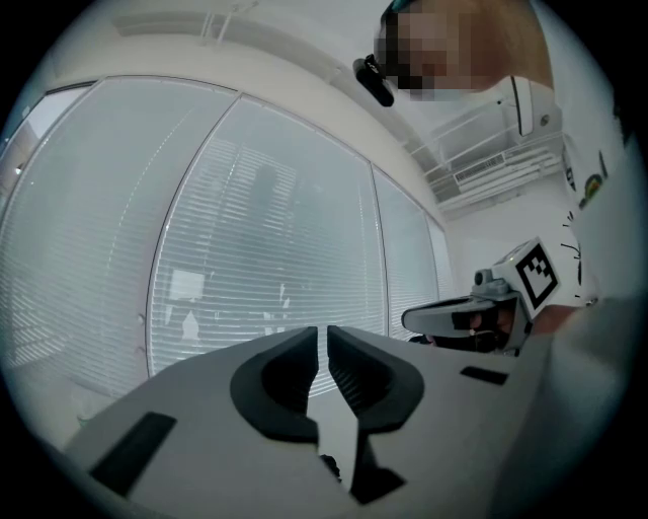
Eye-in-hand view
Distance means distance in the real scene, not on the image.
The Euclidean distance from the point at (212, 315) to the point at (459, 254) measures three hundred sixty-eight centimetres.
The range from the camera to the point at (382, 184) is one hundred twenty-four centimetres.
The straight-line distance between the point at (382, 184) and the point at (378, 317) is one hundred ten centimetres.
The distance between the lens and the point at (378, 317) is eighty-three centimetres.
